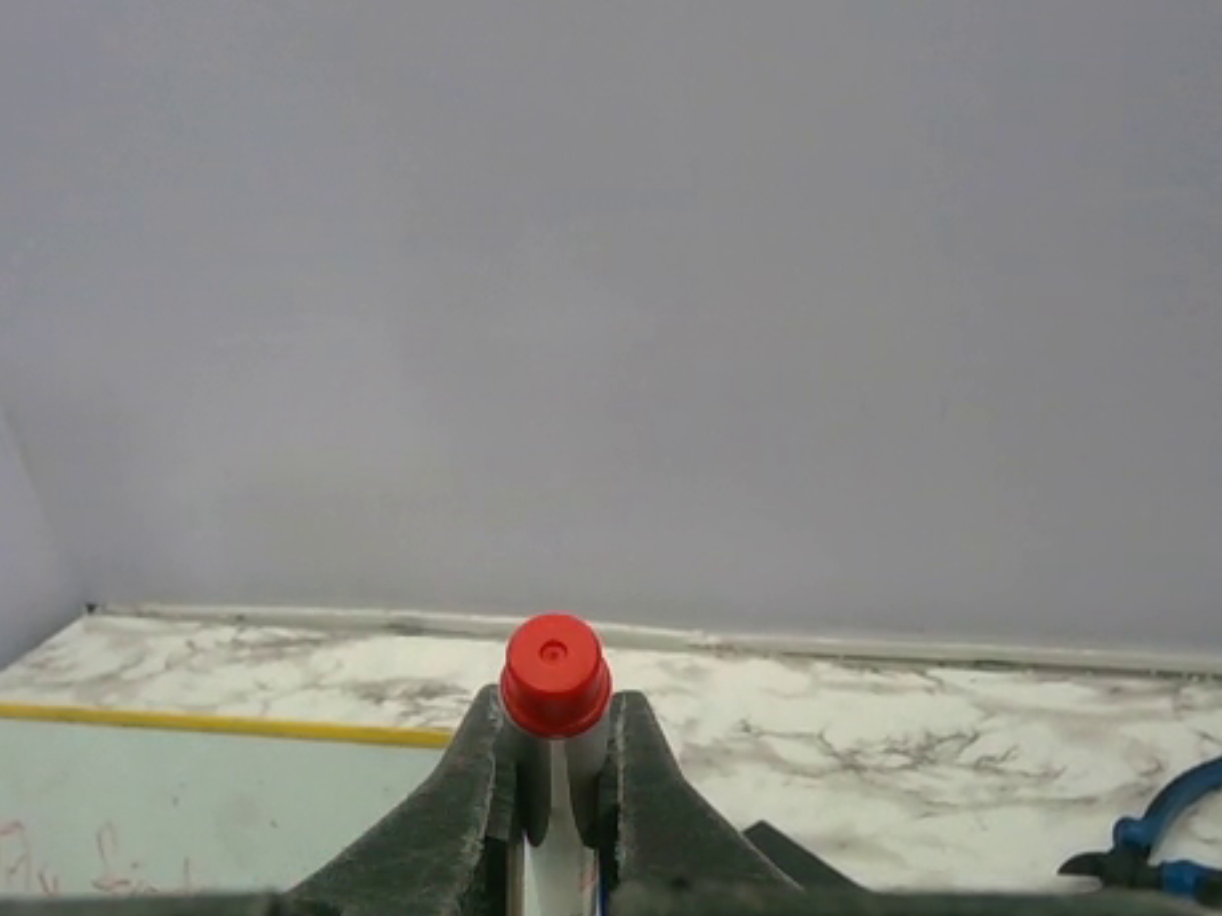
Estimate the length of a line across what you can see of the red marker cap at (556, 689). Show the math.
Physical span: about 1.2 cm
Edge pixels: (556, 613), (556, 736)
Span in the image = 736 - 613 = 123 px
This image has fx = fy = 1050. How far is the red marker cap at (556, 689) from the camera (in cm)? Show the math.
Distance = focal length * physical span / span in the image = 1050 * 1.2 / 123 = 10.2 cm
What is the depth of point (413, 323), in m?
0.77
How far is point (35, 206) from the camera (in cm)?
82.1
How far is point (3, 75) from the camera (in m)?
0.77
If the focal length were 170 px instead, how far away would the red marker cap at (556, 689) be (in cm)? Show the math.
Distance = focal length * physical span / span in the image = 170 * 1.2 / 123 = 1.7 cm
